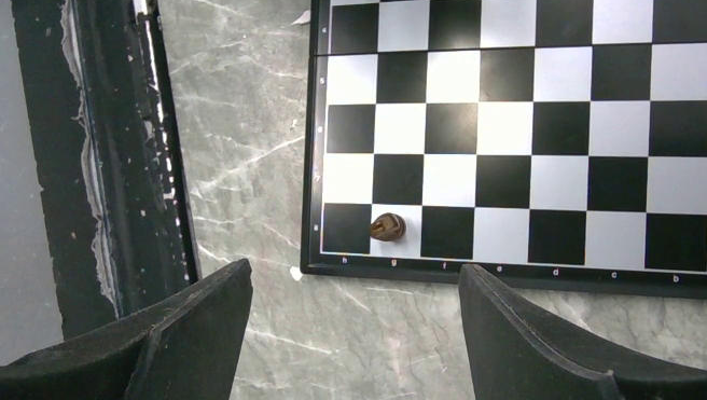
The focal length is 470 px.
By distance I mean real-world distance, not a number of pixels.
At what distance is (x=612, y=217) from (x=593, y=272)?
0.03 meters

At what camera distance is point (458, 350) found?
0.29 m

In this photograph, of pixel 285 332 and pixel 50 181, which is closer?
pixel 285 332

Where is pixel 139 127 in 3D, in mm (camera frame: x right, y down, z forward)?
(-160, -54, 357)

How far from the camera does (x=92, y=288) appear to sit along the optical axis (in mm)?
357

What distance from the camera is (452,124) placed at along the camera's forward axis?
284mm

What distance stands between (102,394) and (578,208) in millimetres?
257

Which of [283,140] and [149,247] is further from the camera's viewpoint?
[149,247]

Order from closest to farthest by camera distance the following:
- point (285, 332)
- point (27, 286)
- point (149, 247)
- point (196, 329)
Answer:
point (196, 329), point (285, 332), point (149, 247), point (27, 286)

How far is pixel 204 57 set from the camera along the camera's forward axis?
34.8 centimetres

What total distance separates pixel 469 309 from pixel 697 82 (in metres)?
0.22

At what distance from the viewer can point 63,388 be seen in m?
0.06

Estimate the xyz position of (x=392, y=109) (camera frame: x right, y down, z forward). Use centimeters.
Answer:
(2.5, -5.6, 29.4)

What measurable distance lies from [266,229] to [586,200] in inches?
8.12

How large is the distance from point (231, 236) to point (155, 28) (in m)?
0.17

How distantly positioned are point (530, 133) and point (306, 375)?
0.21 m

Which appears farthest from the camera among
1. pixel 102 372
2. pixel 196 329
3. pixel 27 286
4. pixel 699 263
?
pixel 27 286

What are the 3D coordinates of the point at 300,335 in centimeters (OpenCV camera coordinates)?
(-3.6, 9.3, 31.9)

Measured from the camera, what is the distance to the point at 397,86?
0.964 ft

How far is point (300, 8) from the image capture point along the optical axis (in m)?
0.33

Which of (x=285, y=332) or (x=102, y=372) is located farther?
(x=285, y=332)

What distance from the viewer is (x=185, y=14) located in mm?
353

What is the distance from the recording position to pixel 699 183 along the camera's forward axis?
0.25m
